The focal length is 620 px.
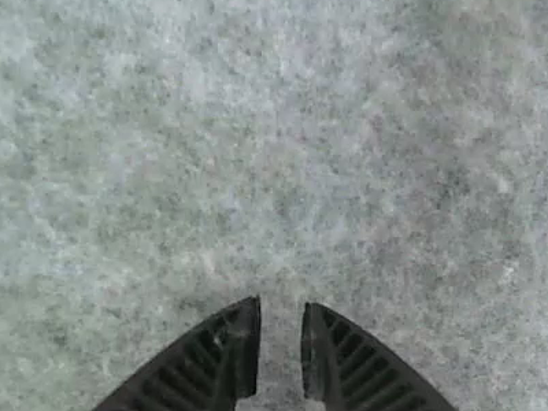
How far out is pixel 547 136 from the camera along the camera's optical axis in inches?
5.78

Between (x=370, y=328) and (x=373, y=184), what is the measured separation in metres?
0.033

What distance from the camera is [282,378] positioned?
133mm

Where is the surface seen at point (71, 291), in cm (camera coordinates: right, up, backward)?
(-4.0, -1.7, -12.8)

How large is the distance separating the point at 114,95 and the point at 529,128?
0.096m

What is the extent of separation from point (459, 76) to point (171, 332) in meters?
0.087

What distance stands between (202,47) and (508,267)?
0.087 metres

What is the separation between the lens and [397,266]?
5.47 inches

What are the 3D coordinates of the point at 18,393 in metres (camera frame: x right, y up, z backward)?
(-0.050, -0.037, -0.126)

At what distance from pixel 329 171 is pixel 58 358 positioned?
0.068 metres

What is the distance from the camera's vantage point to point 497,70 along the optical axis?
0.145m

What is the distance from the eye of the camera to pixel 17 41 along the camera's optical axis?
5.08 inches

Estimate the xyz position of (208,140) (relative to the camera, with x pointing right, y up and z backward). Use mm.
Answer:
(-14, 14, -134)

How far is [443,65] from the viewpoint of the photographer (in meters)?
0.143

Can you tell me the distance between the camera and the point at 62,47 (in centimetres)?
13.0

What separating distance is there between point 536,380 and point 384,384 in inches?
2.36

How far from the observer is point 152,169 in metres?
0.132

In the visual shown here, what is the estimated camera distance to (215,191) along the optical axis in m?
0.133
